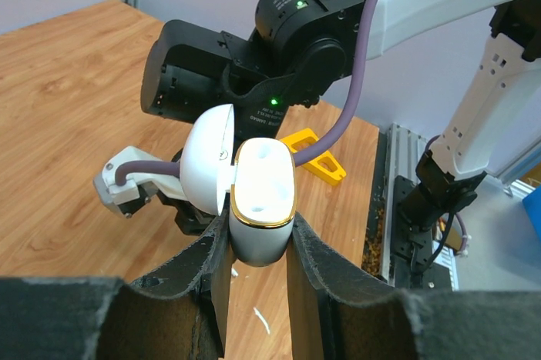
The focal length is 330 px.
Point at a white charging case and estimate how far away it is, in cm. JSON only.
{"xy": [257, 178], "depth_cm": 11.5}
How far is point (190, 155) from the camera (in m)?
0.111
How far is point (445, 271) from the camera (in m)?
0.528
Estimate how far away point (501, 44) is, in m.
0.344
